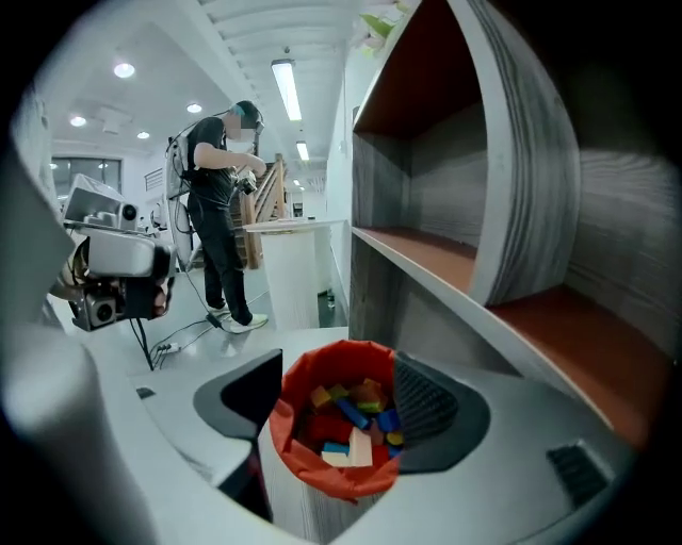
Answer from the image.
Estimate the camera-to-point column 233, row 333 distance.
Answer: Approx. 1024 millimeters
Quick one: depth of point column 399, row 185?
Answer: Approx. 313 millimeters
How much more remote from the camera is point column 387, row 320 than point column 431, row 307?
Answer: Approx. 163 millimeters
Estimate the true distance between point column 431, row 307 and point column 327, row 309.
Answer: Approx. 1178 millimeters
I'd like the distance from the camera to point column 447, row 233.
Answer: Approx. 225 millimeters
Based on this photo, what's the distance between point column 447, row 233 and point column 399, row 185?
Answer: Approx. 160 millimeters
